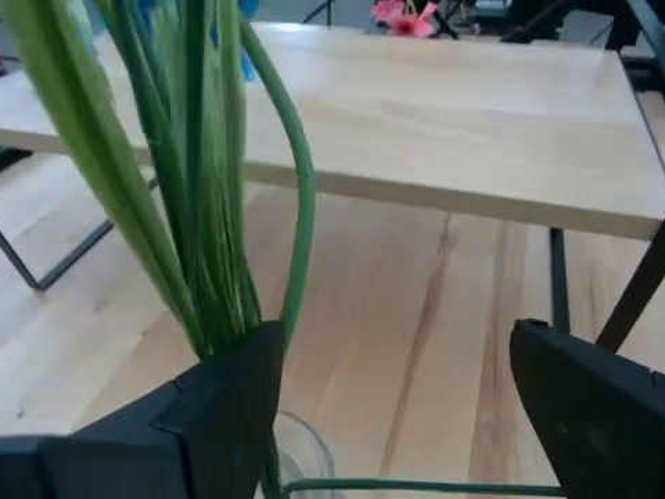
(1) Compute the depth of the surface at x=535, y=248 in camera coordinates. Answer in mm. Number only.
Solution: 375
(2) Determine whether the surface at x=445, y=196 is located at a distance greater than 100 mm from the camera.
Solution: Yes.
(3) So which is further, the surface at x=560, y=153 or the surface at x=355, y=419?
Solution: surface at x=355, y=419
